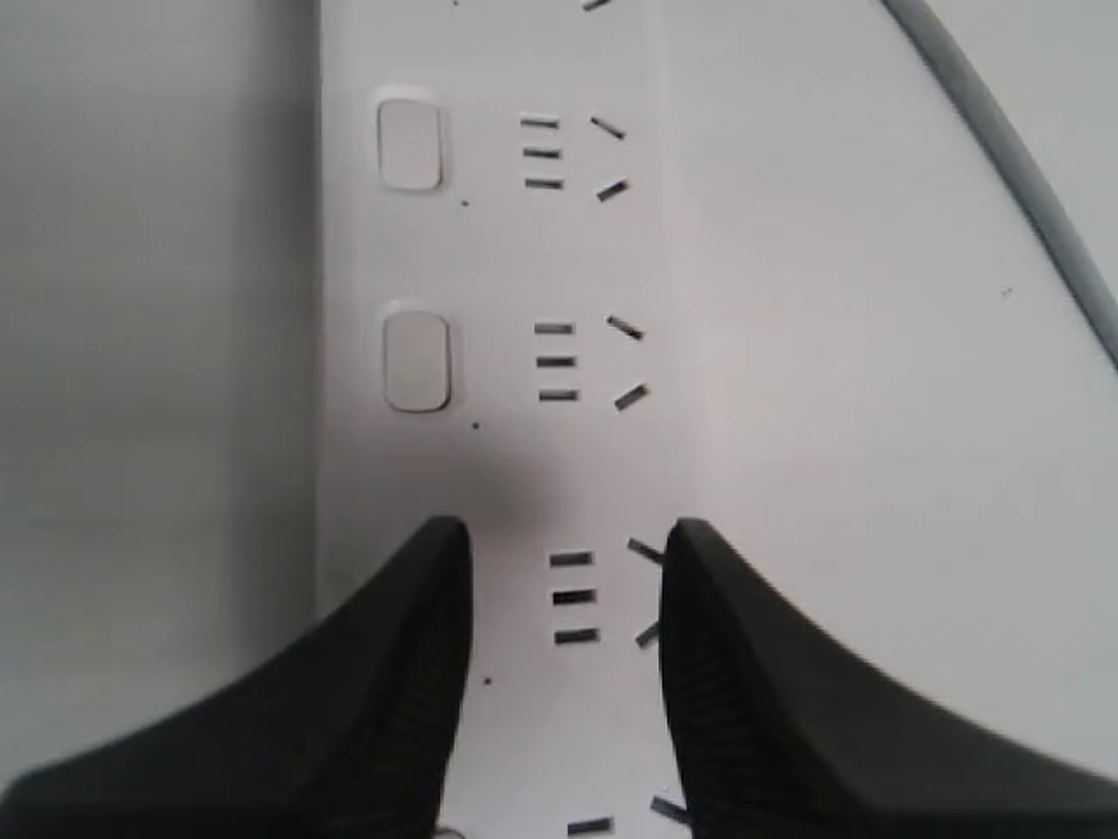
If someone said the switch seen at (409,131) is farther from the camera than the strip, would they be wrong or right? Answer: wrong
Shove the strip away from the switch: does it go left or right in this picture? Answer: right
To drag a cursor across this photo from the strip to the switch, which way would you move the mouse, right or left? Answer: left
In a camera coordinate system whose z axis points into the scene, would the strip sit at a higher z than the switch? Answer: yes
